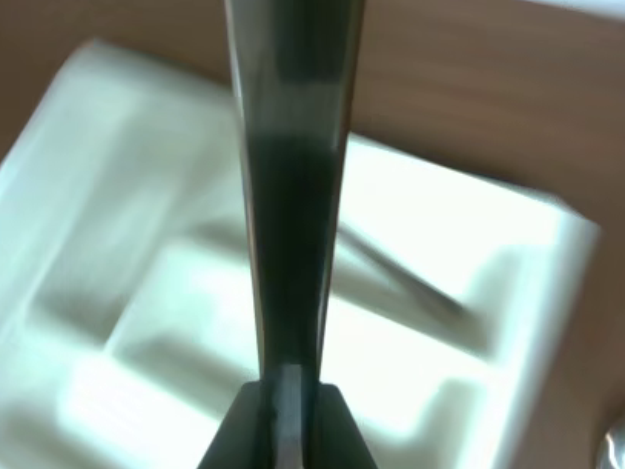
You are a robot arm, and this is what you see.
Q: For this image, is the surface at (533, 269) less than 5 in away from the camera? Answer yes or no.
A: No.
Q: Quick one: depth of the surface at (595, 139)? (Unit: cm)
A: 40.2 cm.
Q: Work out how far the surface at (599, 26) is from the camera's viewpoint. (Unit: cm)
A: 43.3 cm.
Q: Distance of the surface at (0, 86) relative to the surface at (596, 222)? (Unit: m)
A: 0.578 m.
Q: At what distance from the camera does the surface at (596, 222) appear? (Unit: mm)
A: 381 mm.
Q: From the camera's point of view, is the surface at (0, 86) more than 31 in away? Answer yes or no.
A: No.
